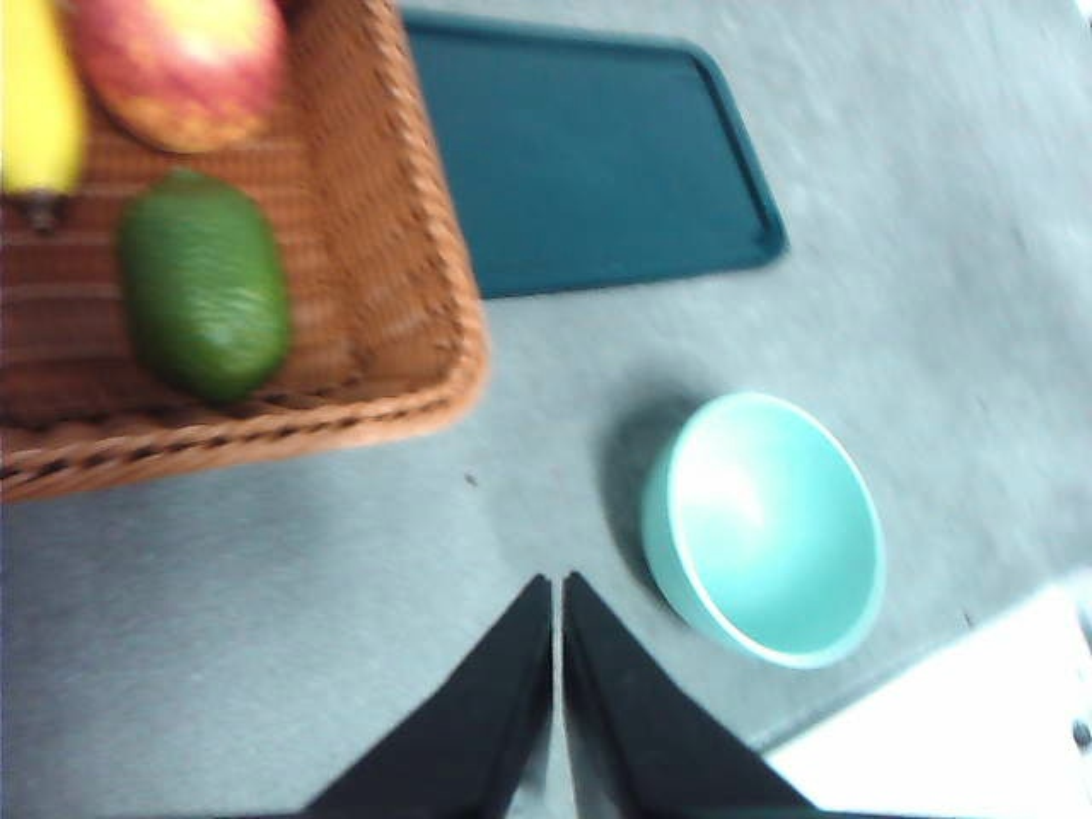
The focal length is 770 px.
breadth of the teal bowl at (763, 524) (centimetres): 12.0
the wicker basket at (401, 256) distance from the dark teal tray at (579, 156) (centimetres): 17.0
the dark teal tray at (579, 156) depth value (centimetres): 44.0
camera-nearest of the teal bowl at (763, 524) and the red apple at (180, 67): red apple
the wicker basket at (401, 256) observed depth (centimetres): 31.2
